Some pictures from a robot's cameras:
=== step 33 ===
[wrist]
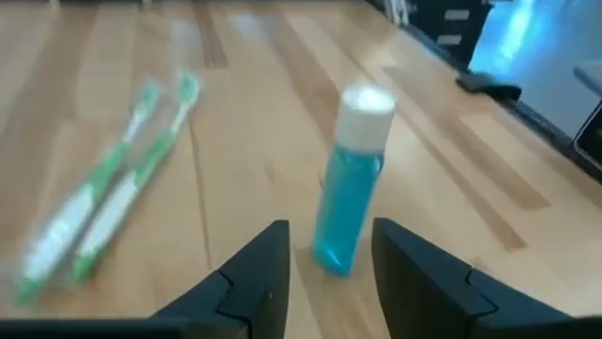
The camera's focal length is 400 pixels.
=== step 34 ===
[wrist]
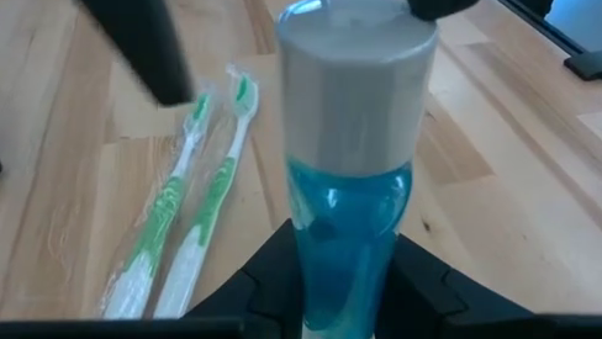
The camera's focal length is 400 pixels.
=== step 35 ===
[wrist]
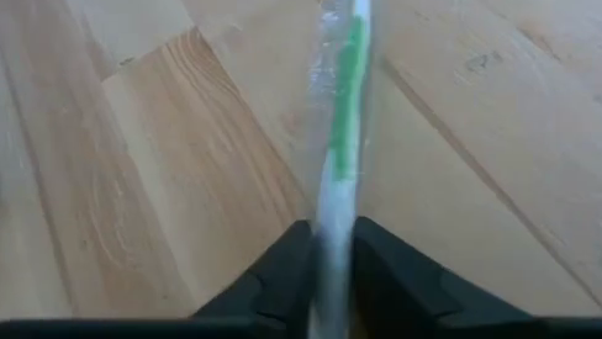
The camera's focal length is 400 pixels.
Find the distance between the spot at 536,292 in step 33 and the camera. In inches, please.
8.1 inches

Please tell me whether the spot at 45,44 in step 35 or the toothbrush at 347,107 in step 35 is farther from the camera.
the spot at 45,44 in step 35

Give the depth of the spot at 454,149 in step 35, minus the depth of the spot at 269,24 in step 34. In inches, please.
-9.4 inches

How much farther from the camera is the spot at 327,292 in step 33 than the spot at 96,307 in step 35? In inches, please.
3.3 inches

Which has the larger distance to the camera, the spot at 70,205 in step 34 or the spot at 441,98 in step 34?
the spot at 441,98 in step 34

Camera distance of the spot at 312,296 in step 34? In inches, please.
3.0 inches

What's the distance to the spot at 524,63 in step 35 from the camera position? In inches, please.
4.4 inches

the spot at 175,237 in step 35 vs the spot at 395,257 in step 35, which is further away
the spot at 175,237 in step 35

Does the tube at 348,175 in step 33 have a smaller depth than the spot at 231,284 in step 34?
nope

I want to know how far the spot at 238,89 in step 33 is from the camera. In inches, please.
13.5 inches

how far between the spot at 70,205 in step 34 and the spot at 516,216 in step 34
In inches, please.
9.2 inches

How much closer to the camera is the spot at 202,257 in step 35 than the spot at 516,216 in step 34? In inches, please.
4.0 inches

